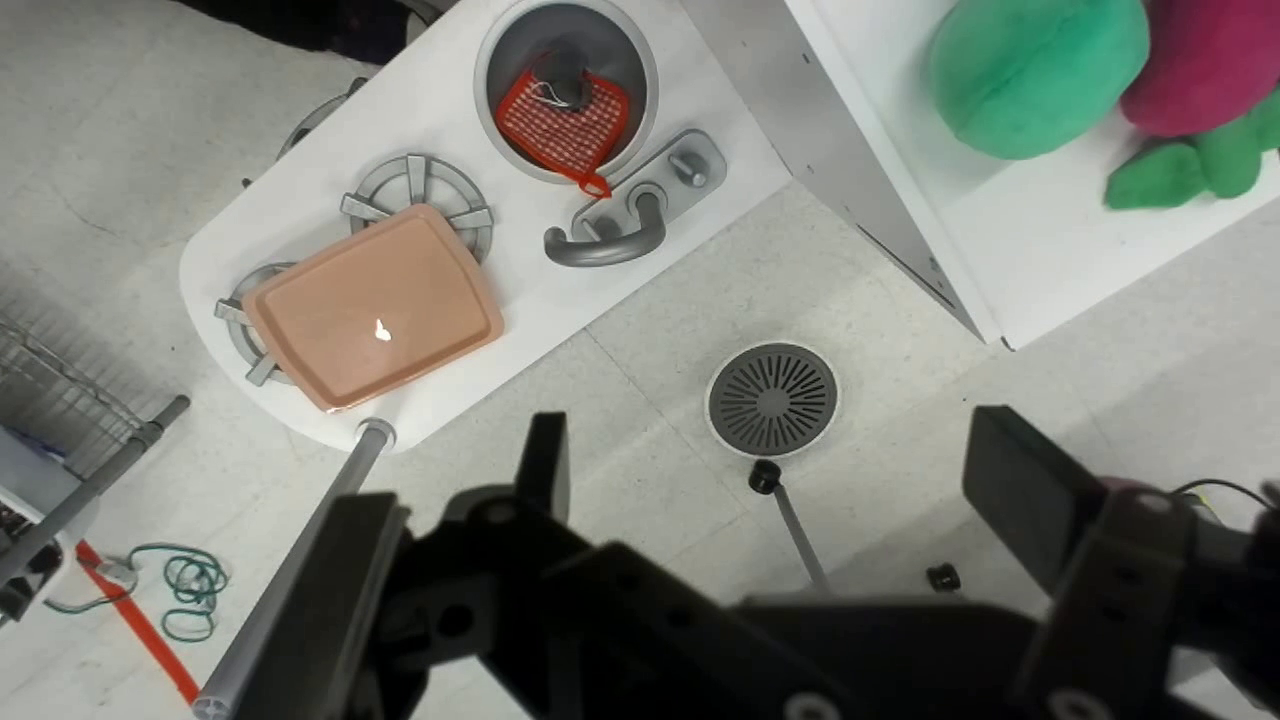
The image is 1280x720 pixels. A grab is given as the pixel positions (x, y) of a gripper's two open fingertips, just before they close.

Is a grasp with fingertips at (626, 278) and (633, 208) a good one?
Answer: Yes

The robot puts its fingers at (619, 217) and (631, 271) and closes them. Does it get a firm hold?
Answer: Yes

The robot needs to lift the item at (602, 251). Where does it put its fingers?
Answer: [[603, 224], [608, 273]]

